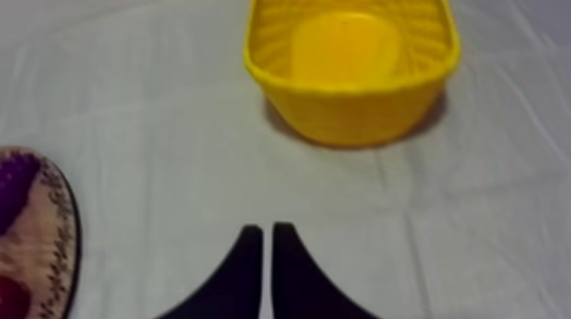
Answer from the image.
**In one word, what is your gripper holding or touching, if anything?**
Nothing

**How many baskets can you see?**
I can see one basket.

**Find the distance between the spot at pixel (x=170, y=38) and the yellow basket at pixel (x=352, y=111). [inches]**
11.6 inches

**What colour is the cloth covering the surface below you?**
White or pale grey

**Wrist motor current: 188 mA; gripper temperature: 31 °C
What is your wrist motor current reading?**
My wrist motor current is 188 mA.

